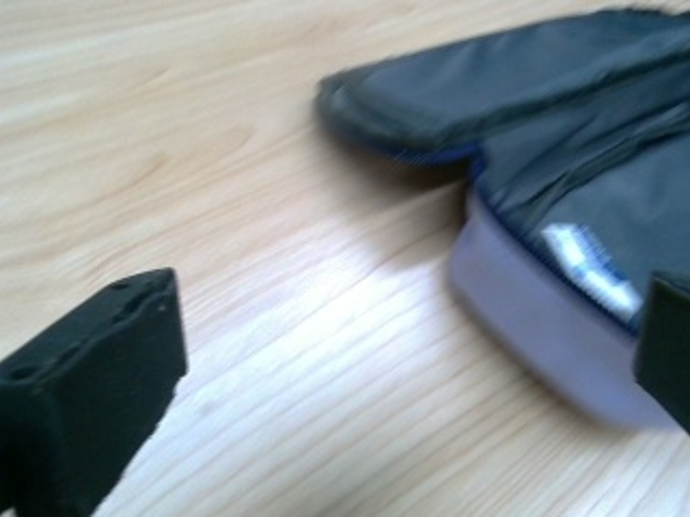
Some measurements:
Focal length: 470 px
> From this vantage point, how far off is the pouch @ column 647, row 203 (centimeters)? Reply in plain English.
Measured from the camera, the pouch @ column 647, row 203 is 20.4 cm away.
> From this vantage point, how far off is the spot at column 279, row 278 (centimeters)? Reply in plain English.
Measured from the camera, the spot at column 279, row 278 is 17.9 cm away.
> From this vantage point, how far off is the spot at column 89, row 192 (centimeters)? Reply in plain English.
Measured from the camera, the spot at column 89, row 192 is 19.7 cm away.
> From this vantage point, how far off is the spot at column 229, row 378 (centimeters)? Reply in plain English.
Measured from the camera, the spot at column 229, row 378 is 15.6 cm away.
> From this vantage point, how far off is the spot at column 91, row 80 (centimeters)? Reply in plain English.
Measured from the camera, the spot at column 91, row 80 is 23.9 cm away.
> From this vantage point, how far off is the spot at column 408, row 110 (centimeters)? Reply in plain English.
Measured from the camera, the spot at column 408, row 110 is 18.8 cm away.
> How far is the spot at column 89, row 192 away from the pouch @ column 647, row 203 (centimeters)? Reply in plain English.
In the real scene, the spot at column 89, row 192 and the pouch @ column 647, row 203 are separated by 24.2 cm, point to point.
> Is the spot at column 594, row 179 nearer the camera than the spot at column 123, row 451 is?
no
